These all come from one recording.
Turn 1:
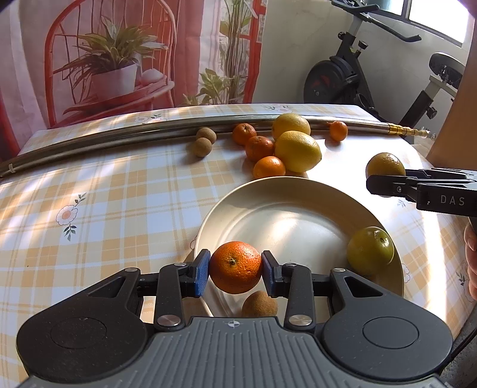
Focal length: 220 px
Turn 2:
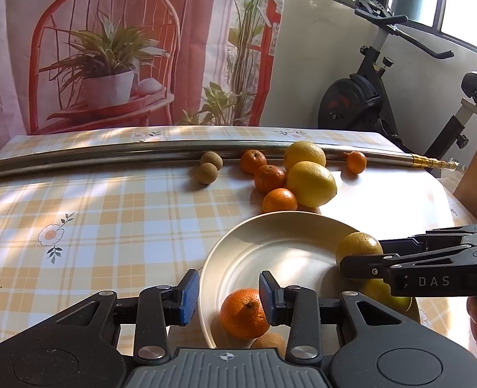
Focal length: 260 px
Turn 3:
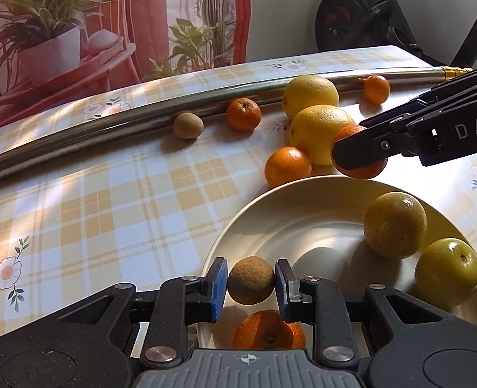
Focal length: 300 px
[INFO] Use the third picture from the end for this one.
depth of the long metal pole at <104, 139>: 11.0 inches
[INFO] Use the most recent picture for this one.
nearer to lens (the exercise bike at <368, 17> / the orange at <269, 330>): the orange
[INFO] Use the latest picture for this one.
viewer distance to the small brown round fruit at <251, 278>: 5.5 inches
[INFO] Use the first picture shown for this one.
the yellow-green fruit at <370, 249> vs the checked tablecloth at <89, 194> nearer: the yellow-green fruit
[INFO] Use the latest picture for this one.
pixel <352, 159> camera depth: 6.3 inches
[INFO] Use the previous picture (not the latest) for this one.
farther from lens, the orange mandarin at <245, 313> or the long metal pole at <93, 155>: the long metal pole
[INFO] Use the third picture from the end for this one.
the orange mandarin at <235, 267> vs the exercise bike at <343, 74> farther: the exercise bike
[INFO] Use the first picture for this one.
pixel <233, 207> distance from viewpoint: 8.4 inches
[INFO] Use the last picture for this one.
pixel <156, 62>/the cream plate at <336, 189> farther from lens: pixel <156, 62>
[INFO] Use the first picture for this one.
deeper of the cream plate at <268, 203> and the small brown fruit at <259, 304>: the cream plate
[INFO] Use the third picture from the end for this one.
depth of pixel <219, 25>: 24.3 inches
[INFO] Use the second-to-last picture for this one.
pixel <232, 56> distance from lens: 31.6 inches
